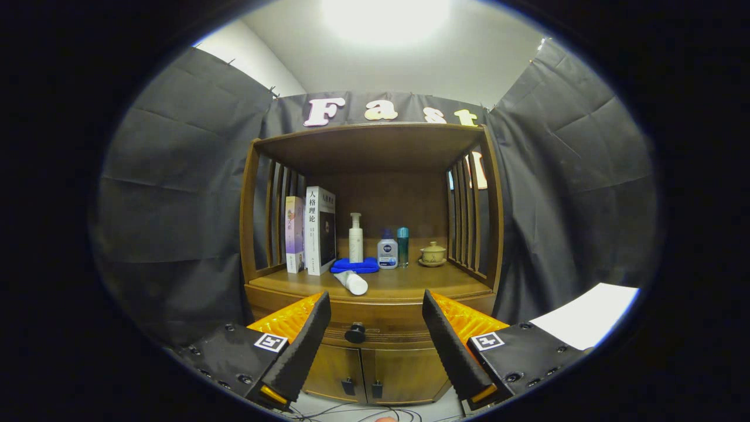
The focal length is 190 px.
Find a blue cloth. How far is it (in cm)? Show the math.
Location: (365, 267)
Endpoints: (331, 266), (377, 264)
Span in the image = √((377 - 331)² + (266 - 264)²) = 46 px
Actual span ≈ 13.0 cm
Distance = focal length · actual span / span in the image = 190 · 13.0 / 46 = 53.7 cm
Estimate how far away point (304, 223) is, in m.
0.534
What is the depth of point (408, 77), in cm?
201.4
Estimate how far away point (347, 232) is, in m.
0.689
